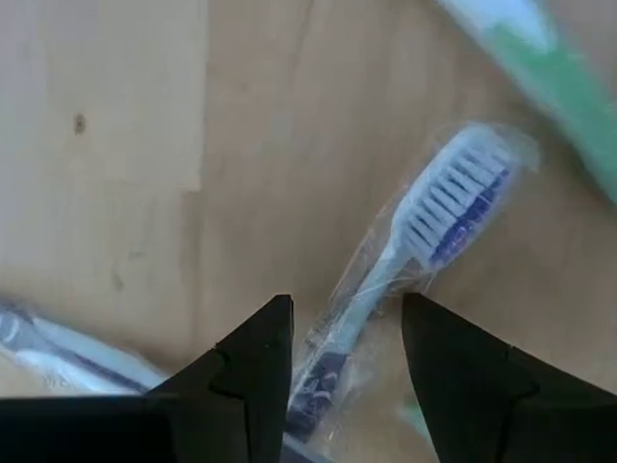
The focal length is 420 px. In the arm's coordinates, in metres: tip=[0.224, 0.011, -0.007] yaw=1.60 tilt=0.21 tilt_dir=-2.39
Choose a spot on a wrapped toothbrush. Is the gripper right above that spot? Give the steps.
Wrapped toothbrush: pixel (406, 277)
Spot straight below the gripper: (345, 305)
Gap right in the picture ≈ 0.015 m
Gap up in the picture ≈ 0.009 m
Picture right, in the arm's axes = (cos(yaw), sin(yaw)) = (cos(1.60), sin(1.60)) = (-0.029, 1.000)
Picture up, in the arm's axes = (-sin(yaw), cos(yaw)) = (-1.000, -0.029)
Move = gap right * picture right + gap up * picture up = 0.015 * (-0.029, 1.000) + 0.009 * (-1.000, -0.029) = (-0.009, 0.015) m
Goal = tip + move = (0.224, 0.011) + (-0.009, 0.015) = (0.215, 0.026) m
Length of the move = sqrt((-0.009)^2 + 0.015^2) = 0.017 m
Lined up (within 0.02 m)? 0.017 < 0.02, so yes
